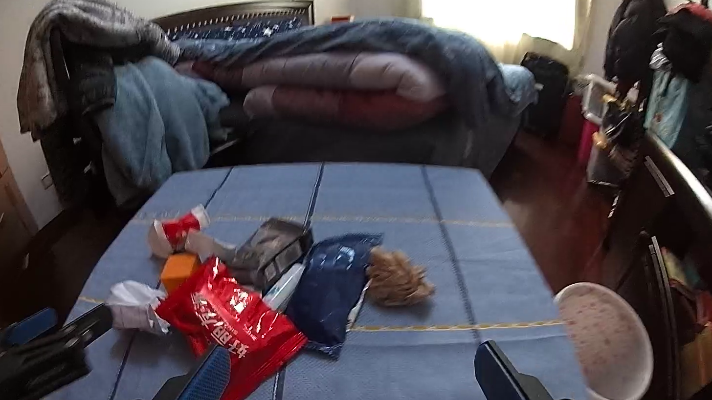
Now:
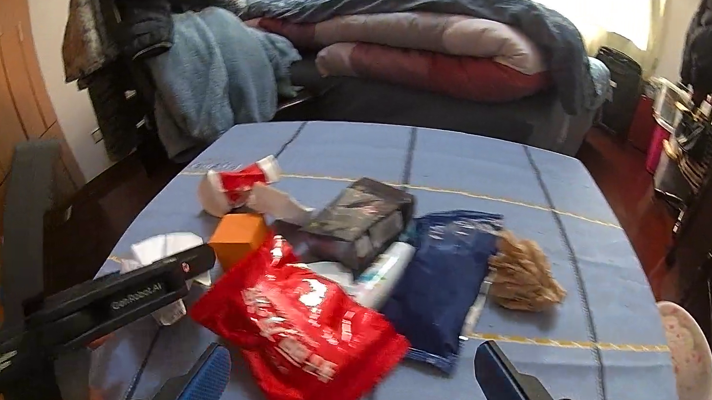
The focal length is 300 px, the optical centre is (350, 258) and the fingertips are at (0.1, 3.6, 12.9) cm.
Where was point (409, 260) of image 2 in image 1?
[300, 277]
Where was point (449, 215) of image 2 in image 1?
[339, 239]
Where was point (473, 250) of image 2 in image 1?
[351, 265]
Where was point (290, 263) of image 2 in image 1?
[223, 277]
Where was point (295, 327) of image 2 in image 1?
[224, 321]
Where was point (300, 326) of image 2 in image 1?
[228, 320]
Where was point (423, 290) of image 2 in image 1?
[311, 299]
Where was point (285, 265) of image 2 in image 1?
[220, 279]
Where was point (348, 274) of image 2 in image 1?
[259, 292]
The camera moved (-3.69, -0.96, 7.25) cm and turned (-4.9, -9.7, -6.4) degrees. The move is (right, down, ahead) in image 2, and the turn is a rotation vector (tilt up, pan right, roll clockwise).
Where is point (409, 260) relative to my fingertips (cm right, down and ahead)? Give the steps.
Same point in image 1: (300, 277)
Lens distortion: small
Corrected for the turn = (300, 277) rotated by (4.9, 9.7, 6.4) degrees = (351, 248)
Parallax in x = 351 − 409 = -58 px
Pixels from centre = 351 − 350 = 1 px
Depth = (focal length × move right − pixels from centre × move ahead) / parallax = (300 × (-3.69) − 1 × 7.25) / (-58) = (-1107 − 7.25) / (-58) = -1114.25 / (-58) = 19.2 cm
Right of the camera = (x − centre x) × depth / focal length = (409 − 350) × 19.2 / 300 = 3.8 cm
Down from the camera = (y − centre y) × depth / focal length = (260 − 258) × 19.2 / 300 = 0.1 cm
From the fingertips = (right, down, depth) − fingertips = (3.8, 0.1, 19.2) − (0.1, 3.6, 12.9) = (3.7, -3.5, 6.3) cm
If I closed now, would that point be between the fingertips? no
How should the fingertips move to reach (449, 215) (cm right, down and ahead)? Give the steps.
Same point in image 1: (339, 239)
Lens distortion: too large to triangulate
Depth by eye ≈ 22.7 cm
Right of the camera ≈ 7.8 cm
Down from the camera ≈ -3.5 cm
From the fingertips = (right, down, depth) − fingertips = (7.8, -3.5, 22.7) − (0.1, 3.6, 12.9) = (7.7, -7.1, 9.8) cm
If I closed now, would that point be between the fingertips? no
